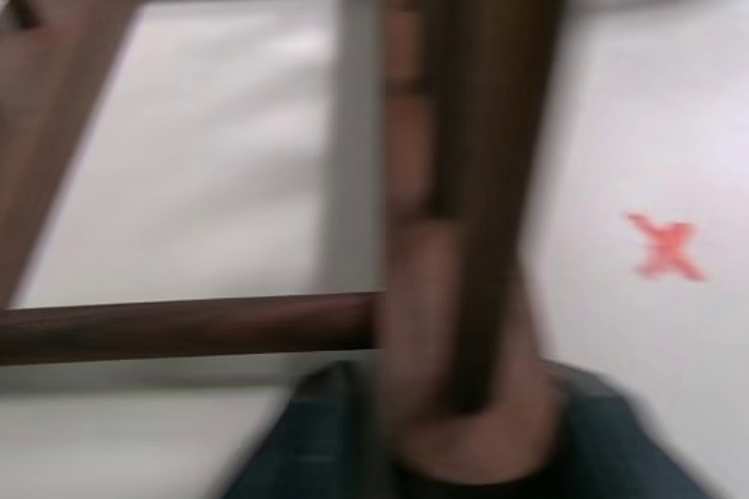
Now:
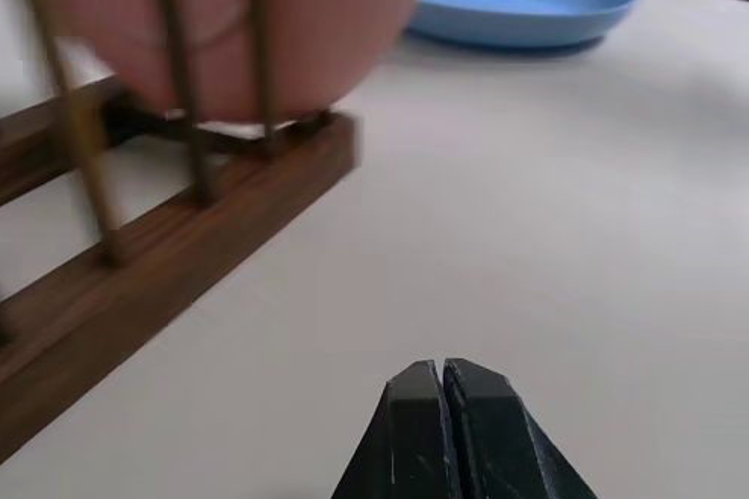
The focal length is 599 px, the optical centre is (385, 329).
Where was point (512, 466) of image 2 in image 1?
on the gripper
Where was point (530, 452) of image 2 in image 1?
on the gripper
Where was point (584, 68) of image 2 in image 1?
out of view
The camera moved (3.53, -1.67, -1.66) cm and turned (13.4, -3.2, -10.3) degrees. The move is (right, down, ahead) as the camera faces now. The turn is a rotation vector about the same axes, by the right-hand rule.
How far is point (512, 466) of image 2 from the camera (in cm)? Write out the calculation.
Match in image 1: it moves with the camera, so can't triangulate
Depth ≈ 6.8 cm
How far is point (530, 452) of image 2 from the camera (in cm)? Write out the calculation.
Match in image 1: it moves with the camera, so can't triangulate
Depth ≈ 7.0 cm
